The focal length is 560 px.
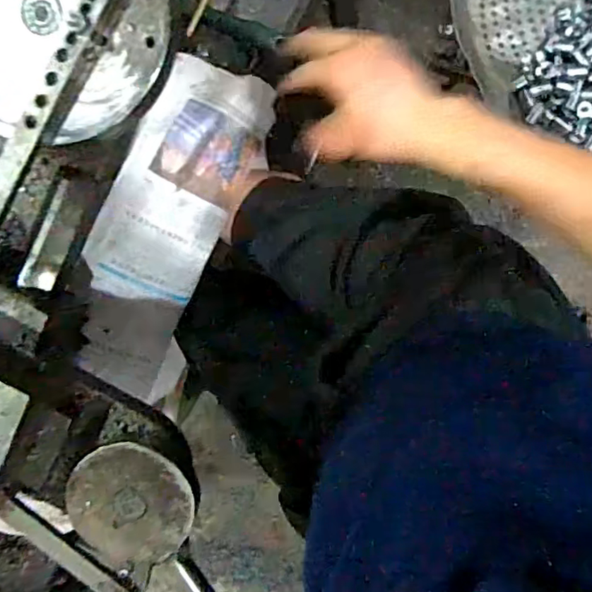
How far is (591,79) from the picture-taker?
544mm

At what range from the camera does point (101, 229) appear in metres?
0.555

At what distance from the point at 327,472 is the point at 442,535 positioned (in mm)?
125

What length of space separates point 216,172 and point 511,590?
0.457 m

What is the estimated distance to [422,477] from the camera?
0.517 m

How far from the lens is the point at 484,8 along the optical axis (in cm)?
56.6

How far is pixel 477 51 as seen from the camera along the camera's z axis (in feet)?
1.881

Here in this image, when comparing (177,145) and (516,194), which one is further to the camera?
(177,145)

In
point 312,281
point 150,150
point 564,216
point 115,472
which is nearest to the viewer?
point 564,216

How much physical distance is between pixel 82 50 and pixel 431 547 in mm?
493

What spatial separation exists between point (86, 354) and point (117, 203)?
0.498 feet

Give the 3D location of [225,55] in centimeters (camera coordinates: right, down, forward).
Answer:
(-6.8, -23.5, 55.2)

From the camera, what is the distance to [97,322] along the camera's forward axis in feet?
1.893

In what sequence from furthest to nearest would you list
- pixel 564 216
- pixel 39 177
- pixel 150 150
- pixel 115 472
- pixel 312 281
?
pixel 312 281
pixel 150 150
pixel 39 177
pixel 115 472
pixel 564 216

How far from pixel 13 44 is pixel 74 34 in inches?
2.16

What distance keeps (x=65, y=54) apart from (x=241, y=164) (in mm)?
201

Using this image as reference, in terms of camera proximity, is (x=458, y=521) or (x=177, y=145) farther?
(x=177, y=145)

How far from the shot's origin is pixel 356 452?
54.8 cm

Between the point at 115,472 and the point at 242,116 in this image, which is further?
the point at 242,116

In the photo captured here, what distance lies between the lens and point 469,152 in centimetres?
38.2

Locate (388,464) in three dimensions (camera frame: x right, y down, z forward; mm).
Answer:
(91, 164, 534)

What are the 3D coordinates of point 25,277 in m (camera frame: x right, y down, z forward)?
(-0.220, -0.015, 0.471)

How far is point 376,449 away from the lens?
1.780 feet
